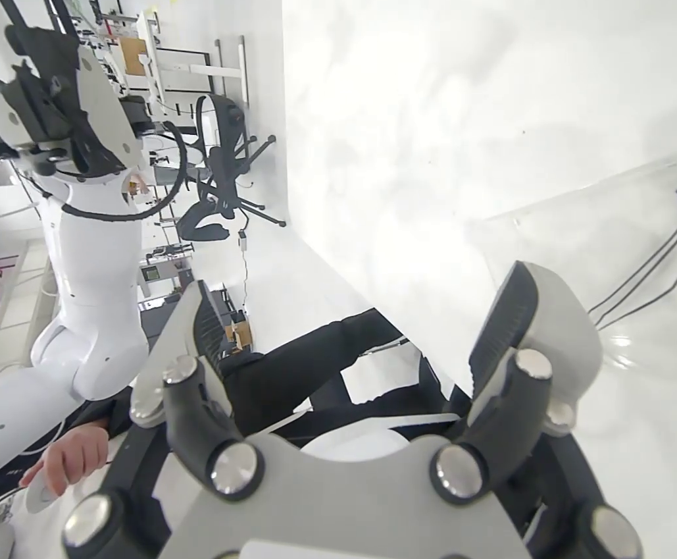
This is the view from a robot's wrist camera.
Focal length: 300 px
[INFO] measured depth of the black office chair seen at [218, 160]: 221.7 cm
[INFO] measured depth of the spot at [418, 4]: 20.7 cm
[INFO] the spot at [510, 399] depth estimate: 6.6 cm
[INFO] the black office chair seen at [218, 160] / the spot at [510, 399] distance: 253.9 cm
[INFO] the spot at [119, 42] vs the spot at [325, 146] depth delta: 176.9 cm
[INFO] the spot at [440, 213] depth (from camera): 24.2 cm
